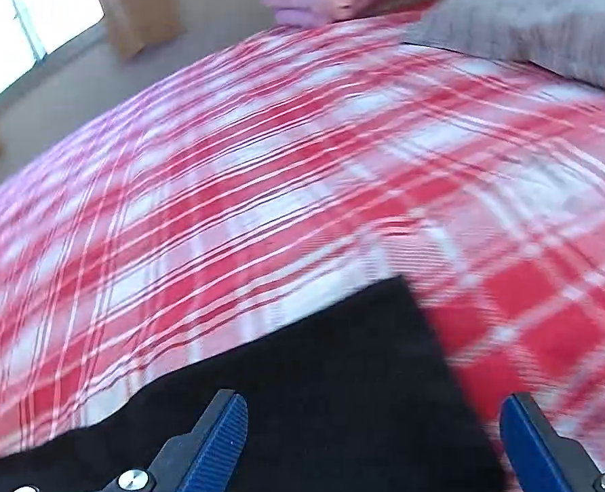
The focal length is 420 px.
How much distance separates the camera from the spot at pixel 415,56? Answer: Close to 59.7 cm.
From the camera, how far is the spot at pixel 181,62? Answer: I'd estimate 206.7 cm.
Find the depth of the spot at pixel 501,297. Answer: 17.9 cm, roughly.
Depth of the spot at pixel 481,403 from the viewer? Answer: Roughly 14.3 cm.
